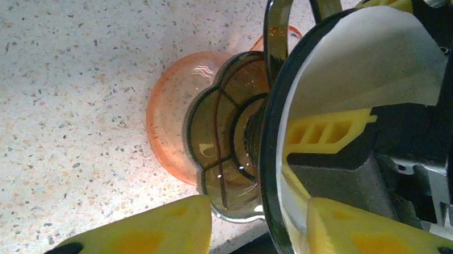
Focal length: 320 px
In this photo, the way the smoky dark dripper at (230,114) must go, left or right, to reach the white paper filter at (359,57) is right.
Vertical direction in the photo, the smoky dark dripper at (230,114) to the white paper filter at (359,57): up.
